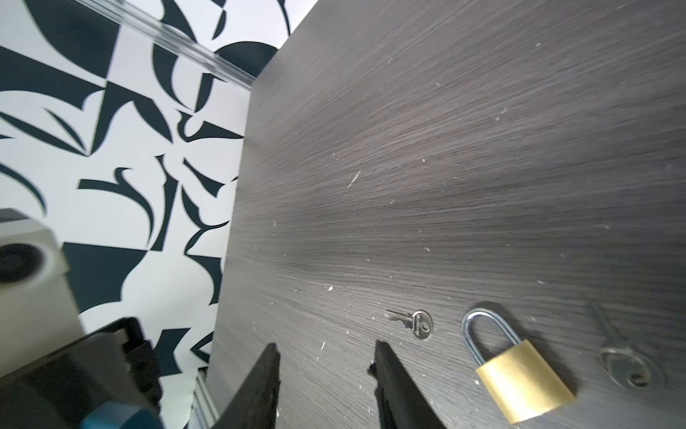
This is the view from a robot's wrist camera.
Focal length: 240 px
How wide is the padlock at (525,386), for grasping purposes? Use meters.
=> About 0.034 meters across.
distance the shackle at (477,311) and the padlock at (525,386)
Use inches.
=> ~1.5 inches
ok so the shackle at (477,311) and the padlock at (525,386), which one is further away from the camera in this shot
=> The shackle is the farther one.
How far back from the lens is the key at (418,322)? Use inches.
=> It's about 7.2 inches away.
